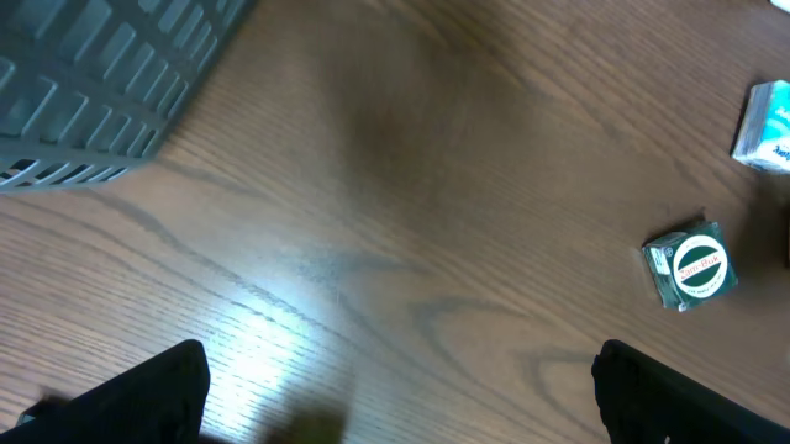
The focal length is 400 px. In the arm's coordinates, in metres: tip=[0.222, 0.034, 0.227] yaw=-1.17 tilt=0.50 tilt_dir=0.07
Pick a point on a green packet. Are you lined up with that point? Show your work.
Green packet: at (686, 257)
Where the gripper would land: (345, 266)
Offset right in the picture ≈ 0.297 m
Offset up in the picture ≈ 0.009 m
Picture right, in the arm's axes = (cos(yaw), sin(yaw)) = (cos(-1.17), sin(-1.17)) = (0.390, -0.921)
Picture up, in the arm's axes = (-sin(yaw), cos(yaw)) = (0.921, 0.390)
Move = offset right × picture right + offset up × picture up = 0.297 × (0.390, -0.921) + 0.009 × (0.921, 0.390) = (0.124, -0.270) m
Goal = tip + move = (0.222, 0.034) + (0.124, -0.270) = (0.346, -0.236) m
Length of the move = √(0.124² + (-0.270)²) = 0.297 m
Lined up (within 0.02 m)? 0.297 ≥ 0.02, so no
